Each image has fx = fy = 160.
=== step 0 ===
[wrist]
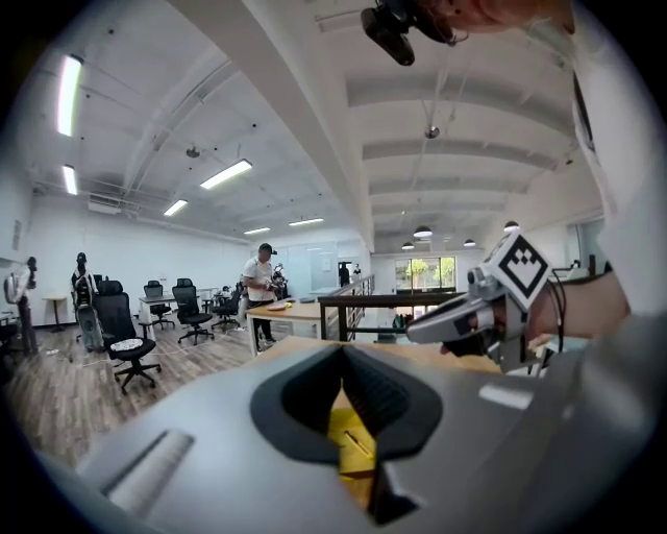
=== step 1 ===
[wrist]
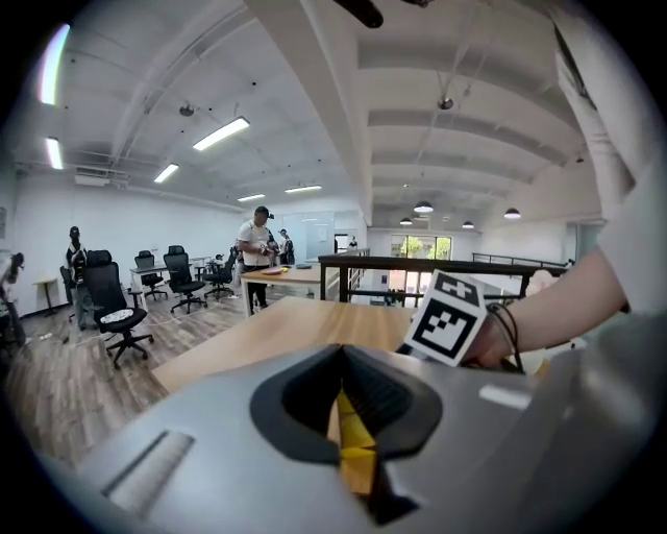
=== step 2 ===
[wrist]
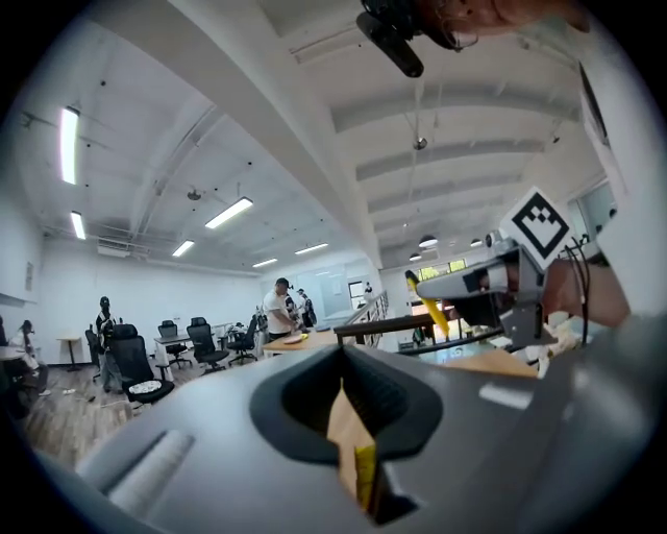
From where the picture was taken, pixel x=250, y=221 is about 4.19 m away.
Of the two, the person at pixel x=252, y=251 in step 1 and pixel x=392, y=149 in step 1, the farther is pixel x=392, y=149 in step 1.
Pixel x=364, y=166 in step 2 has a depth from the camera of 3.14 m.
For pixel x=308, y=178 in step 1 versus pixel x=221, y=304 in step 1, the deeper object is pixel x=308, y=178 in step 1.
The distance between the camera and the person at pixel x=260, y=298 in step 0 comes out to 2.15 m.
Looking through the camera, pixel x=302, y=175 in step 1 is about 4.92 m away.
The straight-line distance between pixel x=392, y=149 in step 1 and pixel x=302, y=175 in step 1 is 3.00 m.
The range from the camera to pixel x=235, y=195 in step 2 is 3.01 m.
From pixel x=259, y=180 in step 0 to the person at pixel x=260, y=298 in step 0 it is 3.28 m.
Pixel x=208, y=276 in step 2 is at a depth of 4.63 m.
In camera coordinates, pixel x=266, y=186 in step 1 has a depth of 5.42 m.
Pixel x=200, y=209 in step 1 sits 4.21 m from the camera.
